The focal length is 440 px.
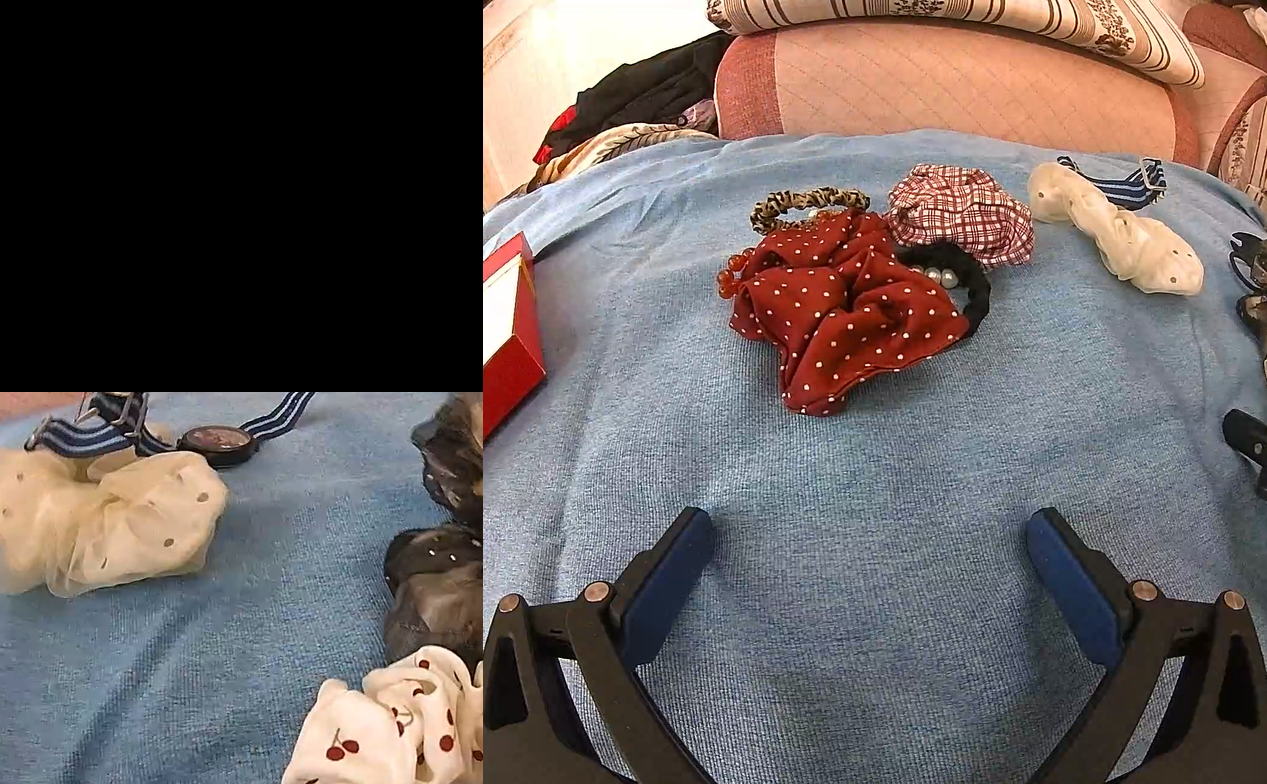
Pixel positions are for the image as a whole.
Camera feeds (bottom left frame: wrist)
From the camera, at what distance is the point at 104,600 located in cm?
16.4

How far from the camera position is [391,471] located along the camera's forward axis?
0.710 ft

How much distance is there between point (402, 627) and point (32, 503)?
0.476ft

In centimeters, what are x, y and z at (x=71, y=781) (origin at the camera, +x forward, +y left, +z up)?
(11.4, 5.3, -5.3)

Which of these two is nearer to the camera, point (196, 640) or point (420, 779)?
point (420, 779)

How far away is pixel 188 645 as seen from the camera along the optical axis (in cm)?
14.5

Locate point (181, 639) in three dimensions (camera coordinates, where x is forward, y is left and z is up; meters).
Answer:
(0.147, 0.020, -0.017)

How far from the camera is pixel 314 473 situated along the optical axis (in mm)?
221

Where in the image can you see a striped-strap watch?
(217, 442)

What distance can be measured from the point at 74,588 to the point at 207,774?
0.274 feet

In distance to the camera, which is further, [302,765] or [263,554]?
[263,554]

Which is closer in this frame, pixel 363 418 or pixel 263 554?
pixel 263 554

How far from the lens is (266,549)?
7.00 inches

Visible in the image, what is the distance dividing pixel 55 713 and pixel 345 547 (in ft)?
0.41

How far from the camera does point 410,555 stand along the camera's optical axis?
13.8 cm

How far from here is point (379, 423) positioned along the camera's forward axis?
26.6 cm

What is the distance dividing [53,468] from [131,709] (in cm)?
11.4

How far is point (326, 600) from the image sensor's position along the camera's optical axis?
15.4 centimetres

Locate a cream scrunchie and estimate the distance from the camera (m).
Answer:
[89, 520], 0.155 m
